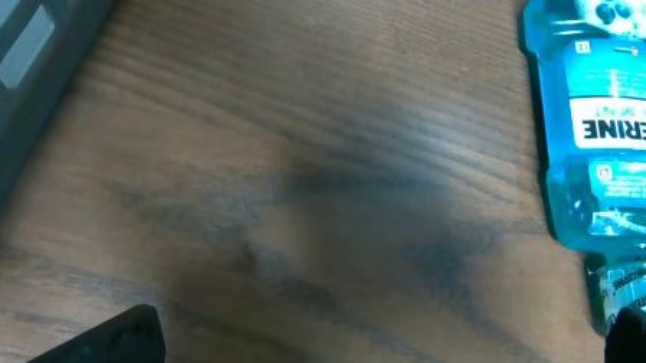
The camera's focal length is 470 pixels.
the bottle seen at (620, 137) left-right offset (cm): 10 right
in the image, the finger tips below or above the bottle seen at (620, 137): below
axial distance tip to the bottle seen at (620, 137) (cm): 11
